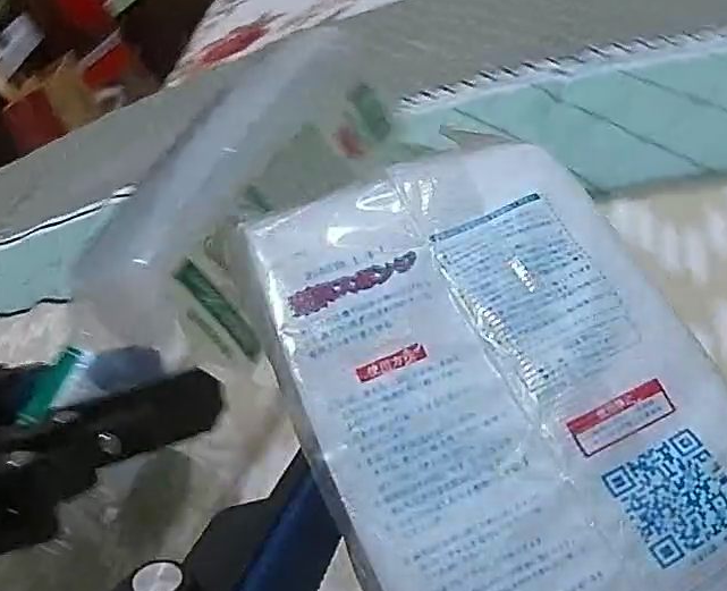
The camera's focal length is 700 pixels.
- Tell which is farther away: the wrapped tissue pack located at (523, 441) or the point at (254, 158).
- The point at (254, 158)
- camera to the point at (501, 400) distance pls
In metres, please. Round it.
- ~0.09 metres
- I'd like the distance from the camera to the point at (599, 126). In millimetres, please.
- ~228 millimetres
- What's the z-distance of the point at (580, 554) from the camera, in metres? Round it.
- ~0.08 metres
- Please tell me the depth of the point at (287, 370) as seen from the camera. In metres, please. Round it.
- ~0.10 metres
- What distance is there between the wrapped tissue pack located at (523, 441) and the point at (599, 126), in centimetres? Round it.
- ~17 centimetres
